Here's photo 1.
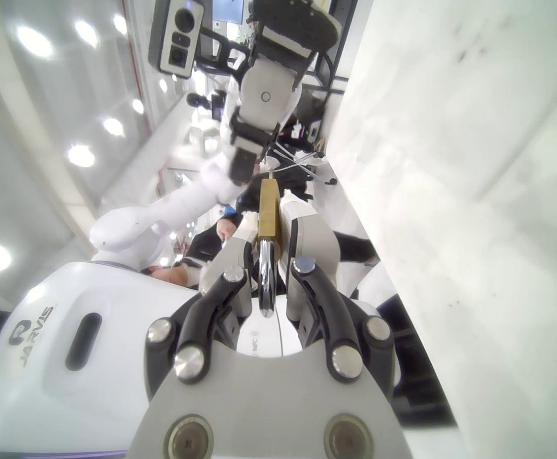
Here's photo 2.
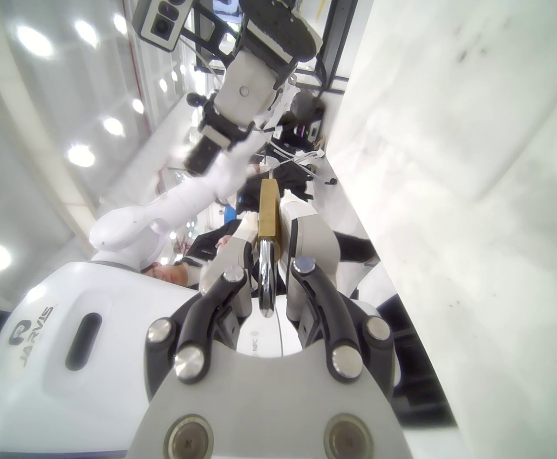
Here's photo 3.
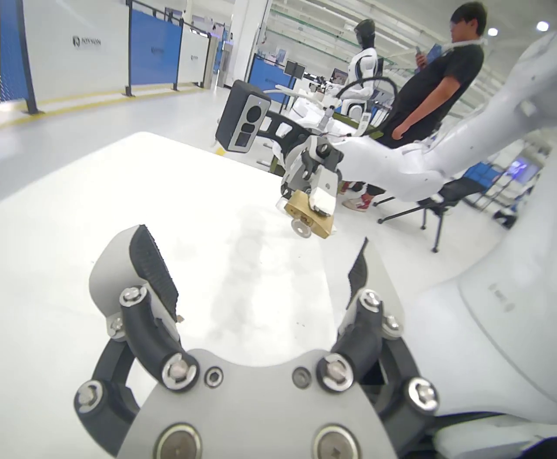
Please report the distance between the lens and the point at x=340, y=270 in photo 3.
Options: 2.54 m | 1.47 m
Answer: 1.47 m
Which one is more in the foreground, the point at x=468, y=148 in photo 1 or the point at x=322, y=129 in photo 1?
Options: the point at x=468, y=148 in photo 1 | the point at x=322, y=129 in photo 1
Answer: the point at x=468, y=148 in photo 1
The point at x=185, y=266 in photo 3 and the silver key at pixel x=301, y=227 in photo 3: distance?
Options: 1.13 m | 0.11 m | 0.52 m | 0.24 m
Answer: 0.24 m
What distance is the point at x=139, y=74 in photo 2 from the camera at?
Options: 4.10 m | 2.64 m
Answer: 4.10 m
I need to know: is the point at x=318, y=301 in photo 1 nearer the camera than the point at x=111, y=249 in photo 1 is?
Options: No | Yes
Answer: Yes
